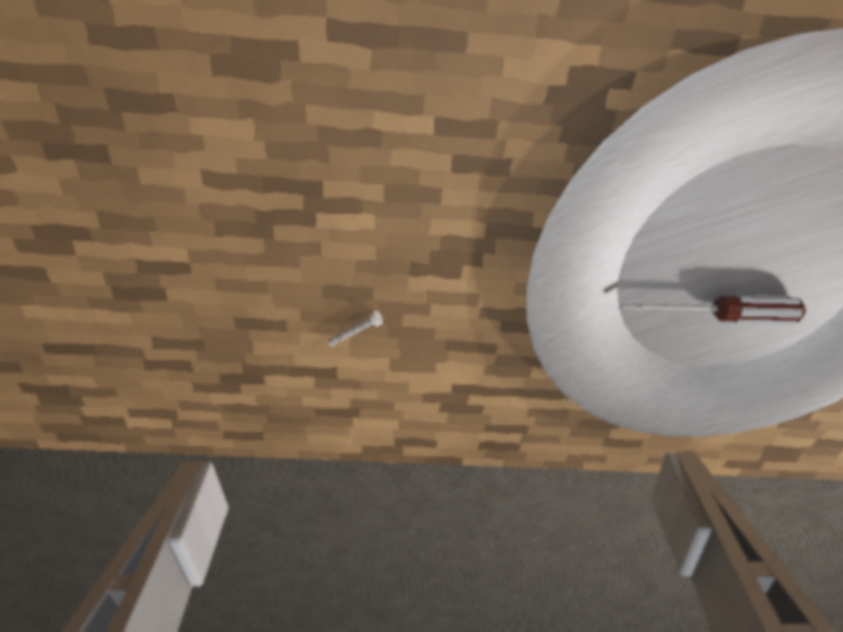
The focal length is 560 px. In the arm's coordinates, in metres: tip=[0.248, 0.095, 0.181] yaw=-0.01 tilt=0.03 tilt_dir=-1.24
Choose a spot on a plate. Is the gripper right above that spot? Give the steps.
Plate: at (770, 208)
Where the gripper would land: (427, 167)
Gap right in the picture ≈ 0.159 m
Gap up in the picture ≈ -0.021 m
Picture right, in the arm's axes = (cos(yaw), sin(yaw)) = (cos(-0.01), sin(-0.01)) = (1.000, -0.010)
Picture up, in the arm's axes = (-sin(yaw), cos(yaw)) = (0.010, 1.000)
Move = gap right · picture right + gap up · picture up = 0.159 · (1.000, -0.010) + (-0.021) · (0.010, 1.000) = (0.159, -0.023) m
Goal = tip + move = (0.248, 0.095) + (0.159, -0.023) = (0.407, 0.072) m
Distance to move = √(0.159² + (-0.023)²) = 0.161 m
Lined up (within 0.02 m)? 0.161 ≥ 0.02, so no
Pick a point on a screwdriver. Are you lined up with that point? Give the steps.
Screwdriver: at (742, 309)
Where the gripper would land: (427, 167)
Gap right in the picture ≈ 0.156 m
Gap up in the picture ≈ -0.071 m
Picture right, in the arm's axes = (cos(yaw), sin(yaw)) = (cos(-0.01), sin(-0.01)) = (1.000, -0.010)
Picture up, in the arm's axes = (-sin(yaw), cos(yaw)) = (0.010, 1.000)
Move = gap right · picture right + gap up · picture up = 0.156 · (1.000, -0.010) + (-0.071) · (0.010, 1.000) = (0.155, -0.073) m
Goal = tip + move = (0.248, 0.095) + (0.155, -0.073) = (0.403, 0.022) m
Distance to move = √(0.155² + (-0.073)²) = 0.171 m
Lined up (within 0.02 m)? 0.171 ≥ 0.02, so no
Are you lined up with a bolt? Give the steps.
Bolt: at (359, 327)
Where the gripper would land: (427, 167)
Gap right in the picture ≈ -0.038 m
Gap up in the picture ≈ -0.085 m
Picture right, in the arm's axes = (cos(yaw), sin(yaw)) = (cos(-0.01), sin(-0.01)) = (1.000, -0.010)
Picture up, in the arm's axes = (-sin(yaw), cos(yaw)) = (0.010, 1.000)
Move = gap right · picture right + gap up · picture up = -0.038 · (1.000, -0.010) + (-0.085) · (0.010, 1.000) = (-0.039, -0.085) m
Goal = tip + move = (0.248, 0.095) + (-0.039, -0.085) = (0.209, 0.010) m
Distance to move = √((-0.039)² + (-0.085)²) = 0.094 m
Lined up (within 0.02 m)? 0.094 ≥ 0.02, so no
